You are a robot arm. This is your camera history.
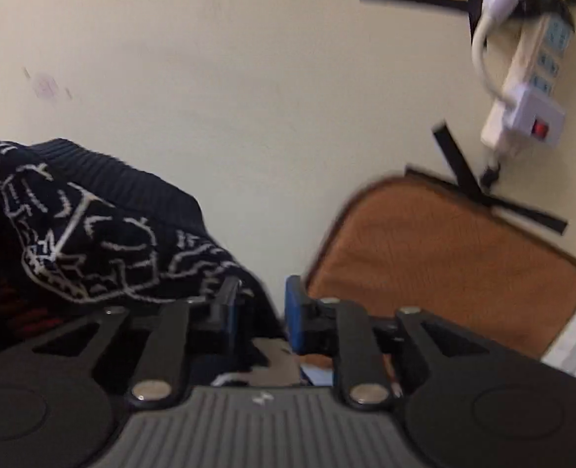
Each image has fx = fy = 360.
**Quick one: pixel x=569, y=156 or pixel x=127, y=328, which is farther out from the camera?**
As for pixel x=127, y=328 and pixel x=569, y=156, the farther away is pixel x=569, y=156.

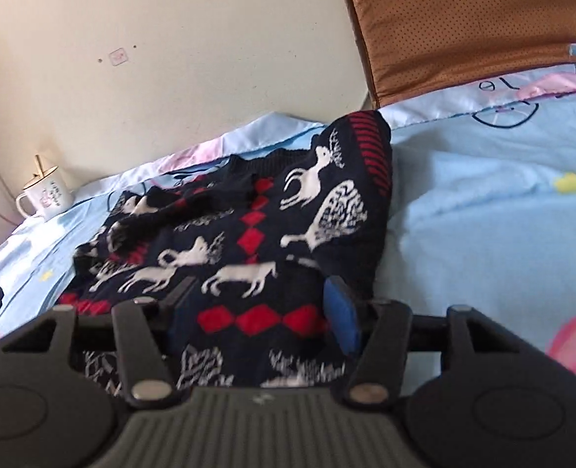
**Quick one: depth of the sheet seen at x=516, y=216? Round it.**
Along the camera's viewing axis, the sheet seen at x=516, y=216 is 22 centimetres out.

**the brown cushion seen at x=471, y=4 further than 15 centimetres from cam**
yes

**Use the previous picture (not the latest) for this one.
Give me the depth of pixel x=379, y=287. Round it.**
The depth of pixel x=379, y=287 is 35 centimetres.

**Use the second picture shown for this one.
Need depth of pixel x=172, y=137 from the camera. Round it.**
The distance between the lens and pixel x=172, y=137 is 57 centimetres.

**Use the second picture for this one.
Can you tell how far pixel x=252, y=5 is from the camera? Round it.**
The distance between the camera and pixel x=252, y=5 comes out to 42 centimetres.

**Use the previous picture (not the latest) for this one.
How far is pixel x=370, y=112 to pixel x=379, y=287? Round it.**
Going straight from pixel x=370, y=112 to pixel x=379, y=287 covers 16 centimetres.

